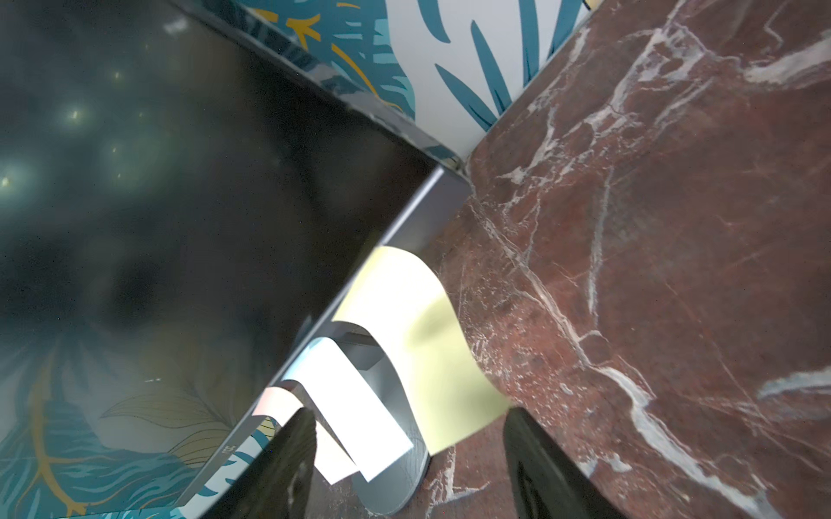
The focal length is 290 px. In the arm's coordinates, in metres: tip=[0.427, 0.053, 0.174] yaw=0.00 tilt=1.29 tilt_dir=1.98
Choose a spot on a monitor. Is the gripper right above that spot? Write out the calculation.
Monitor: pixel (179, 203)
Where the gripper would land: (466, 427)
Offset right in the image ≈ -0.004 m
Offset up in the image ≈ 0.047 m
Image right, in the arm's axes = (cos(yaw), sin(yaw)) = (cos(0.00), sin(0.00)) = (1.000, 0.000)
Image up, in the arm's axes = (-sin(yaw), cos(yaw)) = (0.000, 1.000)
Move = offset right × image right + offset up × image up = -0.004 × (1.000, 0.000) + 0.047 × (0.000, 1.000) = (-0.004, 0.047) m
Goal = tip + move = (0.427, 0.053) + (-0.004, 0.047) = (0.423, 0.100) m
Length of the move = √((-0.004)² + 0.047²) = 0.047 m
Lined up (within 0.02 m)? 0.047 ≥ 0.02, so no
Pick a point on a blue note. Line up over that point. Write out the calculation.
Blue note: pixel (346, 404)
Where the gripper would land: (466, 427)
Offset right in the image ≈ -0.070 m
Offset up in the image ≈ 0.015 m
Image right, in the arm's axes = (cos(yaw), sin(yaw)) = (cos(0.00), sin(0.00)) = (1.000, 0.000)
Image up, in the arm's axes = (-sin(yaw), cos(yaw)) = (0.000, 1.000)
Move = offset right × image right + offset up × image up = -0.070 × (1.000, 0.000) + 0.015 × (0.000, 1.000) = (-0.070, 0.015) m
Goal = tip + move = (0.427, 0.053) + (-0.070, 0.015) = (0.357, 0.068) m
Length of the move = √((-0.070)² + 0.015²) = 0.072 m
Lined up to begin with (within 0.02 m)? 0.072 ≥ 0.02, so no
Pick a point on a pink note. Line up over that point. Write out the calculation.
Pink note: pixel (270, 400)
Where the gripper would land: (466, 427)
Offset right in the image ≈ -0.141 m
Offset up in the image ≈ 0.024 m
Image right, in the arm's axes = (cos(yaw), sin(yaw)) = (cos(0.00), sin(0.00)) = (1.000, 0.000)
Image up, in the arm's axes = (-sin(yaw), cos(yaw)) = (0.000, 1.000)
Move = offset right × image right + offset up × image up = -0.141 × (1.000, 0.000) + 0.024 × (0.000, 1.000) = (-0.141, 0.024) m
Goal = tip + move = (0.427, 0.053) + (-0.141, 0.024) = (0.286, 0.077) m
Length of the move = √((-0.141)² + 0.024²) = 0.143 m
Lined up to begin with (within 0.02 m)? 0.143 ≥ 0.02, so no
